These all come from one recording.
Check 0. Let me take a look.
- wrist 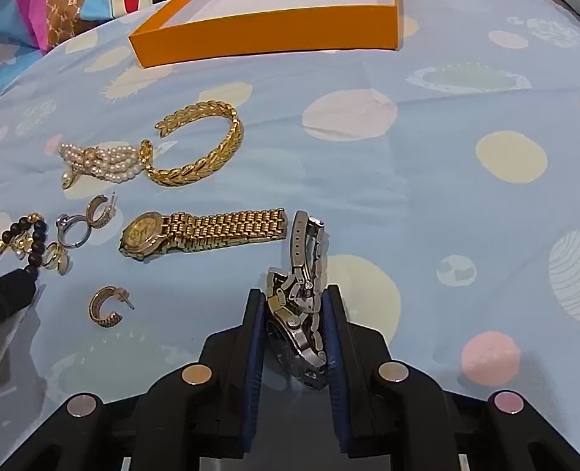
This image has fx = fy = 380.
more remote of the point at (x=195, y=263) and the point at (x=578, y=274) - The point at (x=195, y=263).
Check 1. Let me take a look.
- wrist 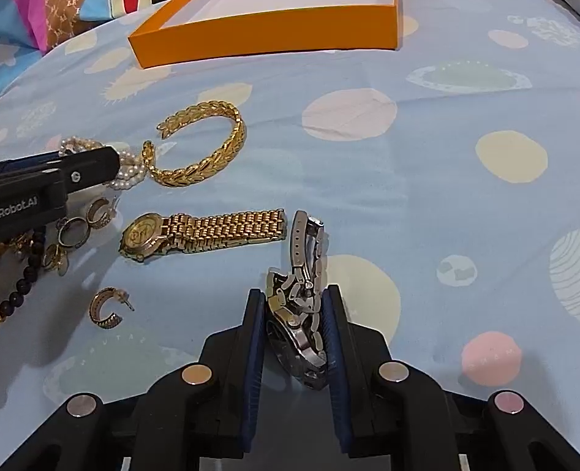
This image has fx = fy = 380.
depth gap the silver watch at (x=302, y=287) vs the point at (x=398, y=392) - 5 centimeters.
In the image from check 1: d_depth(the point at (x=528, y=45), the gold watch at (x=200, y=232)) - 4 centimeters.
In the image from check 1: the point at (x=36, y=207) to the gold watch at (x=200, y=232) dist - 7 centimeters.
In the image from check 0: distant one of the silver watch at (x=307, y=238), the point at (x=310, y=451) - The silver watch at (x=307, y=238).
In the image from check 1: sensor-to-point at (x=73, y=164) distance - 15 centimeters.
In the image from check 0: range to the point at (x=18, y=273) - 15 centimeters.
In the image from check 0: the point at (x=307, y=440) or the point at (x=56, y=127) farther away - The point at (x=56, y=127).
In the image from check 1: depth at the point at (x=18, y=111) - 31 centimeters.
